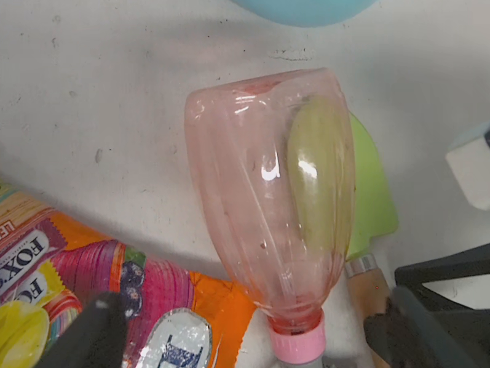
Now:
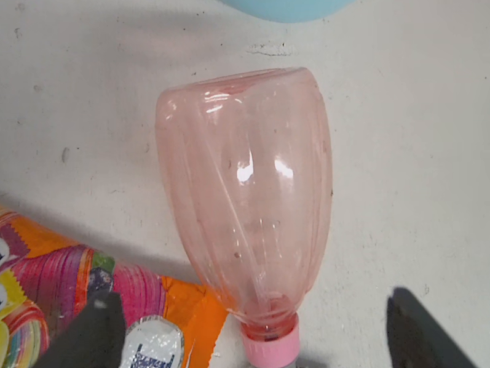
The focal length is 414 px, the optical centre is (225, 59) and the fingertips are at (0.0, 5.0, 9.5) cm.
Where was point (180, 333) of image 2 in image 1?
[208, 326]
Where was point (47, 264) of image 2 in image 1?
[83, 257]
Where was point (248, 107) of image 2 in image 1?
[272, 108]
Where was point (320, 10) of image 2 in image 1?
[339, 14]
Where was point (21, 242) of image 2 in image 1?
[60, 235]
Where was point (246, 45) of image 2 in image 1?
[268, 50]
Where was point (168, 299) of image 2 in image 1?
[196, 293]
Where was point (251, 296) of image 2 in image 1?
[278, 290]
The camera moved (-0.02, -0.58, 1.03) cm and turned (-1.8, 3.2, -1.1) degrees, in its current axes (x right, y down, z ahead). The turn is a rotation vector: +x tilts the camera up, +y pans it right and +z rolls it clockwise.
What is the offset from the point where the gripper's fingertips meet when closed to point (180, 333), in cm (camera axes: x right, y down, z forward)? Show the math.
Same point in image 1: (208, 326)
Lens distortion: small
With the camera's turn undone = (208, 326) rotated by (1.8, -3.2, 1.1) degrees = (180, 308)
Disparity in y = 308 - 333 = -25 px
Pixels from centre = 308 - 59 = 249 px
Depth = (focal length · move down - pixels from centre · move ahead) / disparity = (414 · (-0.58) - 249 · 1.03) / (-25) = (-240.12 - 256.47) / (-25) = -496.59 / (-25) = 19.9 cm
Right of the camera ≈ -2.2 cm
Down from the camera ≈ 12.4 cm
Offset = (right, down, depth) - fingertips = (-2.2, 12.4, 19.9) - (0.0, 5.0, 9.5) = (-2.2, 7.4, 10.4) cm
Between the fingers? no
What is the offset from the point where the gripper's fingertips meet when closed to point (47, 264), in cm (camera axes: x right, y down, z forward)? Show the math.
Same point in image 1: (83, 257)
Lens distortion: small
With the camera's turn undone = (83, 257) rotated by (1.8, -3.2, 1.1) degrees = (55, 242)
Disparity in y = 242 - 264 = -22 px
Pixels from centre = 242 - 59 = 183 px
Depth = (focal length · move down - pixels from centre · move ahead) / disparity = (414 · (-0.58) - 183 · 1.03) / (-22) = (-240.12 - 188.49) / (-22) = -428.61 / (-22) = 19.5 cm
Right of the camera ≈ -8.5 cm
Down from the camera ≈ 9.1 cm
Offset = (right, down, depth) - fingertips = (-8.5, 9.1, 19.5) - (0.0, 5.0, 9.5) = (-8.5, 4.1, 10.0) cm
Between the fingers? no
